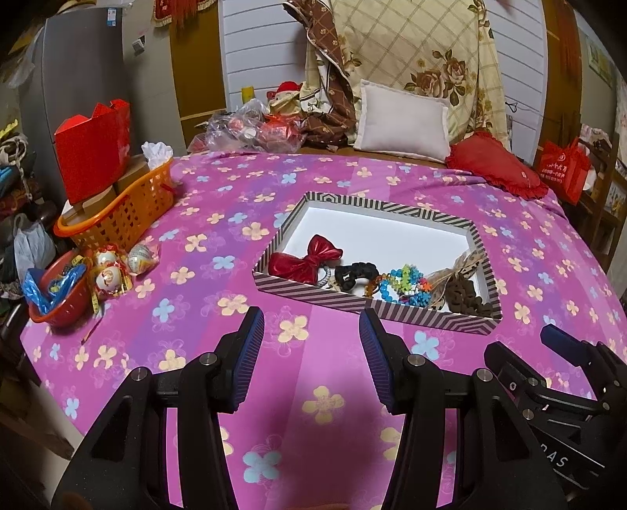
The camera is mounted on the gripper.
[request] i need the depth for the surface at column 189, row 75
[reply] The depth is 93.9 cm.
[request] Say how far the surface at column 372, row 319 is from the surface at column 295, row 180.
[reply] Somewhere around 52.4 cm.
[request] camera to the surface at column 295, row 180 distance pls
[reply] I'd estimate 57.9 cm.
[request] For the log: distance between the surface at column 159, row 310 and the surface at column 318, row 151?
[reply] approx 80.0 cm
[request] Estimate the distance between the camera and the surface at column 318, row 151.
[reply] Maybe 87.9 cm.
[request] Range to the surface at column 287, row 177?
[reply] It's 58.2 cm away.
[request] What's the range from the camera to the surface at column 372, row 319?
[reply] It's about 10.7 cm away.
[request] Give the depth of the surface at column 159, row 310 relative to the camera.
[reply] Maybe 29.7 cm.
